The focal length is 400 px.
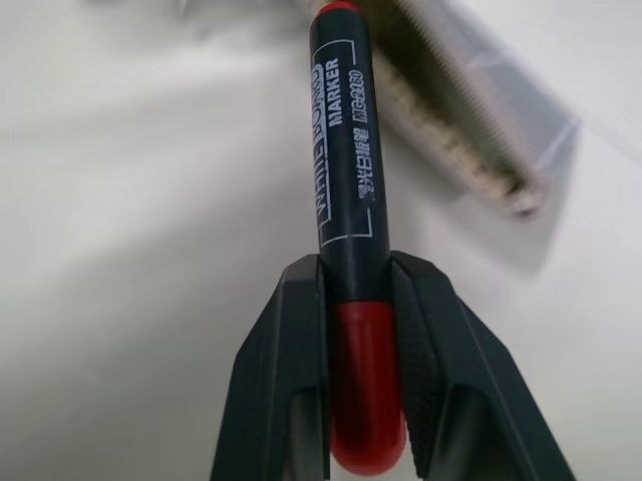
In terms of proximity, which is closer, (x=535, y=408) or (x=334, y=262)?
(x=535, y=408)

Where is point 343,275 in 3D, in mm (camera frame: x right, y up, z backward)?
(6, -8, -86)

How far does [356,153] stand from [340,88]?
19 mm

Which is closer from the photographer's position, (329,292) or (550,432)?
(550,432)

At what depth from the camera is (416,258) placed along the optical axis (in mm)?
88

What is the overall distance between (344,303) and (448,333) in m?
0.025

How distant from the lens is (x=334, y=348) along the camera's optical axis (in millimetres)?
81

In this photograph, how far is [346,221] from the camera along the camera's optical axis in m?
0.090

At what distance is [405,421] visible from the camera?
0.078 meters

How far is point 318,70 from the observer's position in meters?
0.105

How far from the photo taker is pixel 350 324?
0.081 m

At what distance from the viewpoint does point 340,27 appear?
0.348 ft

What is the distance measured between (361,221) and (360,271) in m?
0.012

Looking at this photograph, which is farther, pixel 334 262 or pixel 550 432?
pixel 334 262

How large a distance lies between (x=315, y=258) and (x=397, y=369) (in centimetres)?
3.1

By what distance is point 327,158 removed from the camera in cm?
9.6

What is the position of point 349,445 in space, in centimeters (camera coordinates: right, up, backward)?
(0.7, -4.0, -7.7)

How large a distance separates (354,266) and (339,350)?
0.018m

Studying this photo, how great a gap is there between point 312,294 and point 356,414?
1.01 inches

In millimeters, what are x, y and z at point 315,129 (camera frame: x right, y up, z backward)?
(0, 29, -102)

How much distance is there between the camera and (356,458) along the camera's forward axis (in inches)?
3.02
